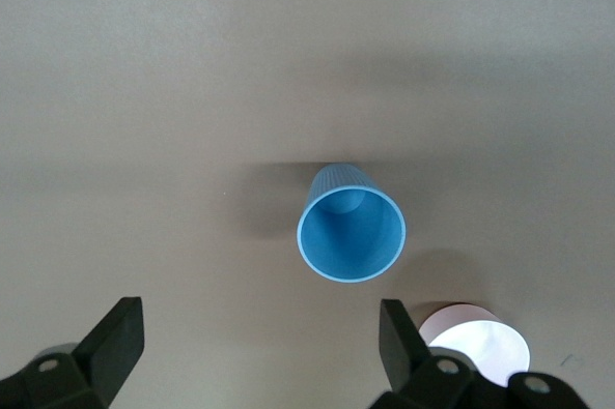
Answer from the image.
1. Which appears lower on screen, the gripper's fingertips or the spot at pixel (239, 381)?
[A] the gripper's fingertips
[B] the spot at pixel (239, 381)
B
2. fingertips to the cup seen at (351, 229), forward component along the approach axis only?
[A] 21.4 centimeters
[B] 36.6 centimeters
A
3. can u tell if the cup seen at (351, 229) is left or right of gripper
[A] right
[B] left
A
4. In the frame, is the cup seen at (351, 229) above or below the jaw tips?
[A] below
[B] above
B
